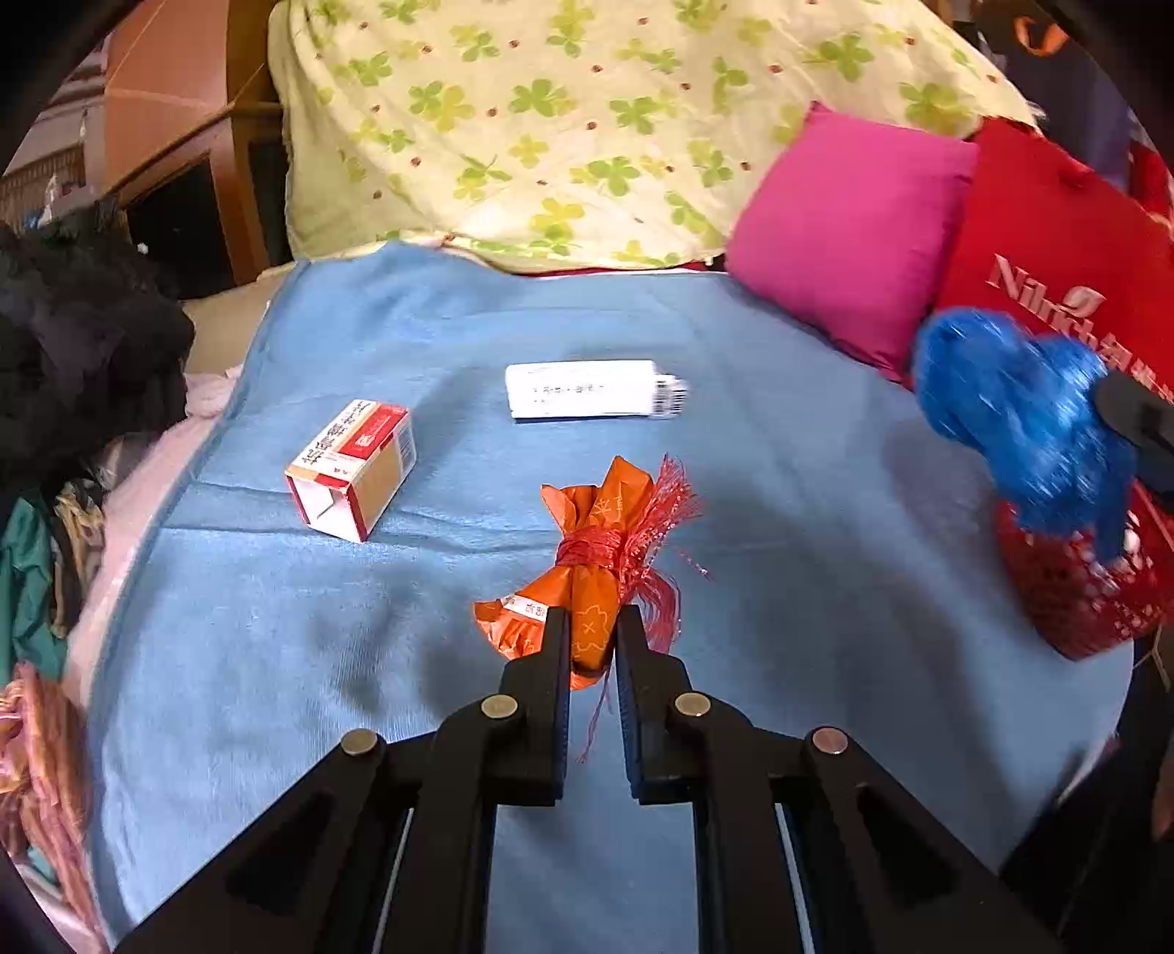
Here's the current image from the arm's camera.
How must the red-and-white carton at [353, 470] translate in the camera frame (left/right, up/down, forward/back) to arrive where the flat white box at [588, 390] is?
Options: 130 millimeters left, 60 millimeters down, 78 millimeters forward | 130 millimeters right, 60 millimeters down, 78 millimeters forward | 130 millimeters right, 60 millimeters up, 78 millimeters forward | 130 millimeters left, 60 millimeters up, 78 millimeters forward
130 millimeters right, 60 millimeters up, 78 millimeters forward
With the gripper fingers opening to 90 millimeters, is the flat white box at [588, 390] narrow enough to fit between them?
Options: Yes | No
Yes
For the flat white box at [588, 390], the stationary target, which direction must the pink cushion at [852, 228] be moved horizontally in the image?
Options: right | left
left
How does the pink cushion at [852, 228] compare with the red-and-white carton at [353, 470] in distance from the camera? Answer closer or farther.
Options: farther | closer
farther
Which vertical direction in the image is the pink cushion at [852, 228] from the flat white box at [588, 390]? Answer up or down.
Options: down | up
up
